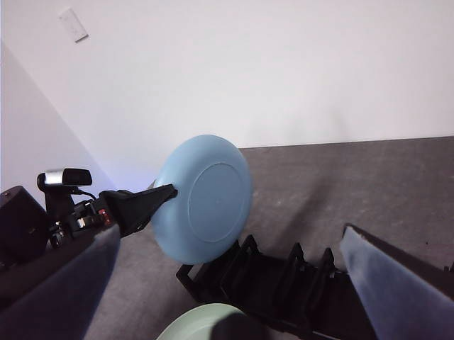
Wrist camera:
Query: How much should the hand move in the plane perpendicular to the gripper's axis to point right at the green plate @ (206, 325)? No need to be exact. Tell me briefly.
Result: About 4 cm left and 33 cm down.
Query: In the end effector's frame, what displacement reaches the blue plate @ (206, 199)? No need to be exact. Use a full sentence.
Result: The gripper should go 3 cm left, 11 cm down and 25 cm forward.
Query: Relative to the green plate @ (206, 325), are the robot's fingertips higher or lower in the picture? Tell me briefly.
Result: In the picture, the robot's fingertips appear higher than the green plate @ (206, 325).
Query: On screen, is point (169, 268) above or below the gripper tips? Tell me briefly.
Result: Point (169, 268) appears below the gripper tips in the image.
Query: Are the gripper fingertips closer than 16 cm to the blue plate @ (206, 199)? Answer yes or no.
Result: No
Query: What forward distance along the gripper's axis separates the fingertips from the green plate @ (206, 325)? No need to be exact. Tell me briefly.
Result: 26 cm in the pointing direction.
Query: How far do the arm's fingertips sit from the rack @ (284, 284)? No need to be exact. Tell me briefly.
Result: roughly 5 cm
